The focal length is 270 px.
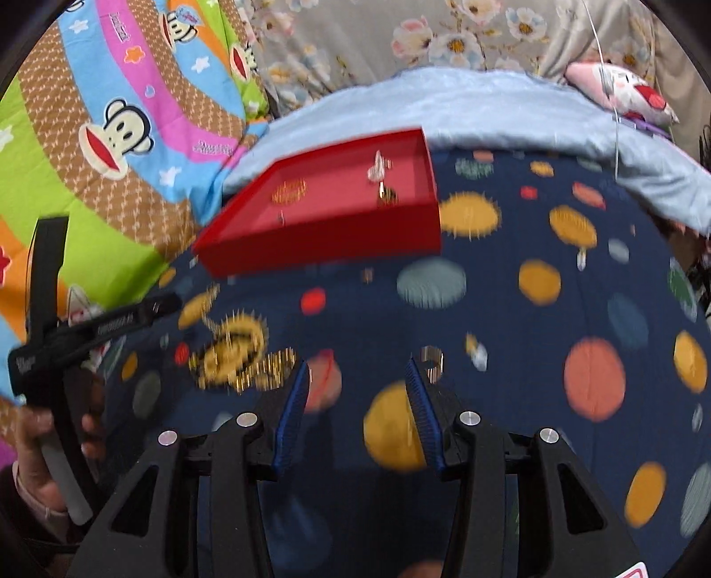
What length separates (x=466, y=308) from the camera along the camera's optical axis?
0.170 meters

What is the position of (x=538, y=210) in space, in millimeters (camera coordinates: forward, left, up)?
(218, -179, 88)

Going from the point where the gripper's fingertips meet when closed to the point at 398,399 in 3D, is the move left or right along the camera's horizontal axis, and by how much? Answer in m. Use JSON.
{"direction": "right", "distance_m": 0.022}

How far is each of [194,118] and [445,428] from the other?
0.853m

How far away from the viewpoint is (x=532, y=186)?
249 mm

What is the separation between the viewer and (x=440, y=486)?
10.6 centimetres

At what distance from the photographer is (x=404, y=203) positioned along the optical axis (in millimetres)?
181

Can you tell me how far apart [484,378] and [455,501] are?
0.069 metres

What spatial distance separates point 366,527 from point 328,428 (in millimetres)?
61

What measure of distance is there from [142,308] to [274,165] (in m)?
0.336

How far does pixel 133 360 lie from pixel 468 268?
352 mm

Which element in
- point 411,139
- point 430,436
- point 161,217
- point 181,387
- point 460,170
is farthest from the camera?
point 161,217

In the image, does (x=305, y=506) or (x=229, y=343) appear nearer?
(x=305, y=506)

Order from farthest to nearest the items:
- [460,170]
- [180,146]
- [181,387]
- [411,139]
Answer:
1. [180,146]
2. [411,139]
3. [460,170]
4. [181,387]

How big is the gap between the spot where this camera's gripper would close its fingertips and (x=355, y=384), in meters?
0.032

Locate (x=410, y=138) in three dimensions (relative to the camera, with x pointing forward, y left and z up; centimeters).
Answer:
(34.4, -7.7, 23.3)

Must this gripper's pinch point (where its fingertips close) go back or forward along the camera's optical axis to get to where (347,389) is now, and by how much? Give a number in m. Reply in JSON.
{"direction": "forward", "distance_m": 0.028}

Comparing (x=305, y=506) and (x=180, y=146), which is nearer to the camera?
(x=305, y=506)

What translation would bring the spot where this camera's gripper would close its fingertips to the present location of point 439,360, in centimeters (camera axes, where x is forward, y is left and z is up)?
(2.3, -4.7, 0.1)

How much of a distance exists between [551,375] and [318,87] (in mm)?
1290

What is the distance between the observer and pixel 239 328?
8.57 inches

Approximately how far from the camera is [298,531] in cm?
10.4

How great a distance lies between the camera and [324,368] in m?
0.171

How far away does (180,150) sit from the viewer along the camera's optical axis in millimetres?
490

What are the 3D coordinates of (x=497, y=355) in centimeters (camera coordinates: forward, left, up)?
(14.3, -8.1, -3.2)

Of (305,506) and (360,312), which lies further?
(360,312)

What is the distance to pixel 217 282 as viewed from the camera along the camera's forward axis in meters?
0.278
